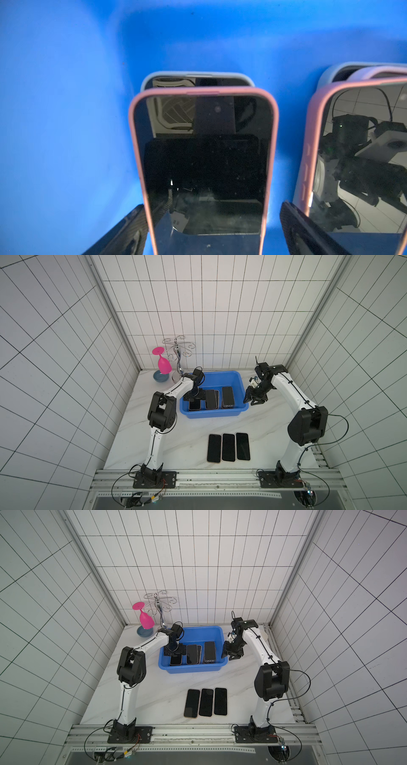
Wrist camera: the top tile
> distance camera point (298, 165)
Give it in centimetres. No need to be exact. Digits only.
12
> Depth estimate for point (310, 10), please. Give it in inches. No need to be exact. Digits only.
4
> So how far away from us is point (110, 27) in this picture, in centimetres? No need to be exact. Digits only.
9
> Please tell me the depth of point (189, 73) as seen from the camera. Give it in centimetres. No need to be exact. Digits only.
10
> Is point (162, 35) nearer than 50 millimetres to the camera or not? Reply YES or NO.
NO.
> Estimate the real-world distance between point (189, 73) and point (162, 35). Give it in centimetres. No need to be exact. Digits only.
3
